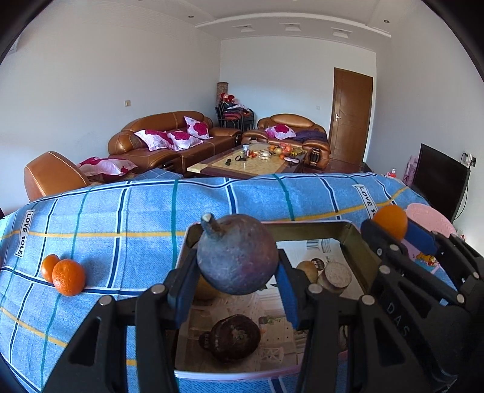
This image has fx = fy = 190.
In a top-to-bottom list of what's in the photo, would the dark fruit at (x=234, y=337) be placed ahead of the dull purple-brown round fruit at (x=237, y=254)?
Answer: no
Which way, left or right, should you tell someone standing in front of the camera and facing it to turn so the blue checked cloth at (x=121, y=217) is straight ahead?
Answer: right
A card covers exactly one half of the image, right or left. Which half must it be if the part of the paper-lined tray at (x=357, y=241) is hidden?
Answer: right
